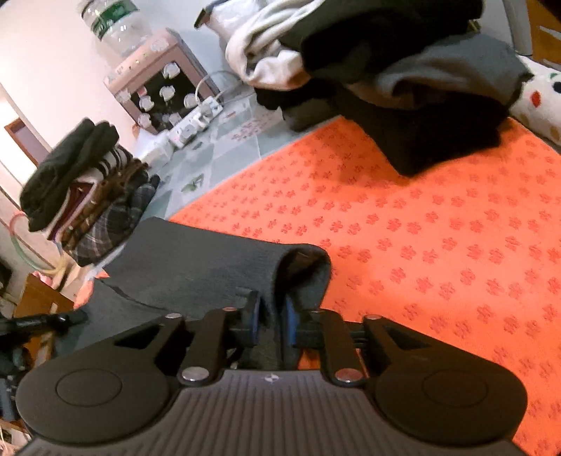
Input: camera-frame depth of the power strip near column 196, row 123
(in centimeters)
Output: 64.8 centimeters.
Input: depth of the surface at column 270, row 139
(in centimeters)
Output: 40.7 centimeters.
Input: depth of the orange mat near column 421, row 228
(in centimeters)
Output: 17.7 centimeters.
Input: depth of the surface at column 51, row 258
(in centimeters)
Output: 218.6 centimeters.
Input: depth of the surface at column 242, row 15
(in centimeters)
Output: 46.1 centimeters.
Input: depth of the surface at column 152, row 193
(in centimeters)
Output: 53.4 centimeters.
